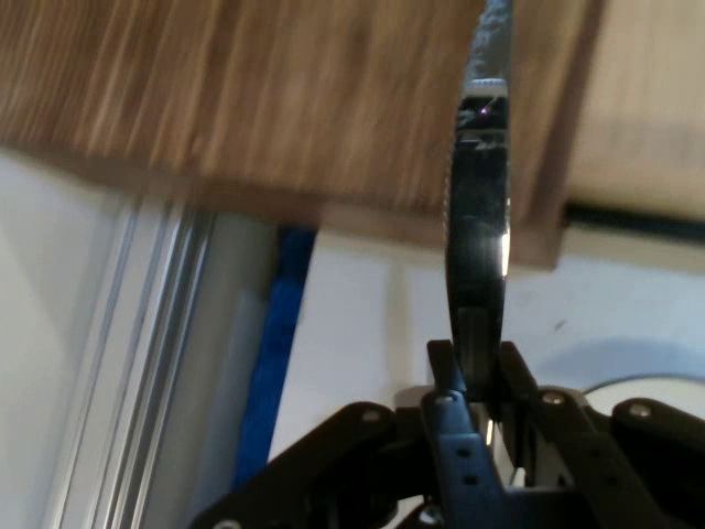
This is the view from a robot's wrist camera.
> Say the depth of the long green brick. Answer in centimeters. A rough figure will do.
Not visible
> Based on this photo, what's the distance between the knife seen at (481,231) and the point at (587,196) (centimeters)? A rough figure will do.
26 cm
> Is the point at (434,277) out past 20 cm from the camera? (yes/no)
Yes
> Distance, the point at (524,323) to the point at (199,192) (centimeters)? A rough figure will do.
25 cm
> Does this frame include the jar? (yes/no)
No
